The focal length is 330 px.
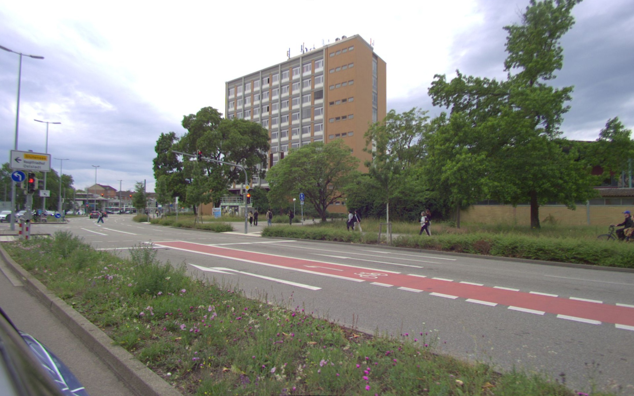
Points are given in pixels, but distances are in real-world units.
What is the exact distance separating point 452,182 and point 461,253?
23.6 ft

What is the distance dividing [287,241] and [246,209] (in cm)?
3038

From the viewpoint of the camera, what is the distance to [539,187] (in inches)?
783

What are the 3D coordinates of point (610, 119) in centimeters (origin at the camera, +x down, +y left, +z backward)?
(-420, -1660, -1831)

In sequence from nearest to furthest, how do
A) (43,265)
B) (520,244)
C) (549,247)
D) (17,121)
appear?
(43,265)
(549,247)
(520,244)
(17,121)

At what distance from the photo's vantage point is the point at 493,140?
21882mm

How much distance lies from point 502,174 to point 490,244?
9206 mm

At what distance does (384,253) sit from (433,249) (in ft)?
8.44

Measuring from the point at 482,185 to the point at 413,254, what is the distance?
775cm

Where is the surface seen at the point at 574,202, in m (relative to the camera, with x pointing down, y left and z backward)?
(0.40, -18.20, -22.86)

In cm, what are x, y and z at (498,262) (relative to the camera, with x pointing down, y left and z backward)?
(230, -667, -1179)

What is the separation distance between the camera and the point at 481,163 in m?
19.5

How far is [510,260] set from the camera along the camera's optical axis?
41.5ft

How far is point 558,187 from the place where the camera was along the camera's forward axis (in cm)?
2155

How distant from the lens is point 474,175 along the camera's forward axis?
64.4 feet

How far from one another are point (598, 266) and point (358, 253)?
811 cm

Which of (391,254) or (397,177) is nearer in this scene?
(391,254)

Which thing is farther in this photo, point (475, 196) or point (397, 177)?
point (475, 196)

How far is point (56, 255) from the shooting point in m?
8.56

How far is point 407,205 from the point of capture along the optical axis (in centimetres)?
3400

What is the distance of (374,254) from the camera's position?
13731 mm

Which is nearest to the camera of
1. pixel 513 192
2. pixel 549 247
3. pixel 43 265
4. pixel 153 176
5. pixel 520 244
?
pixel 43 265
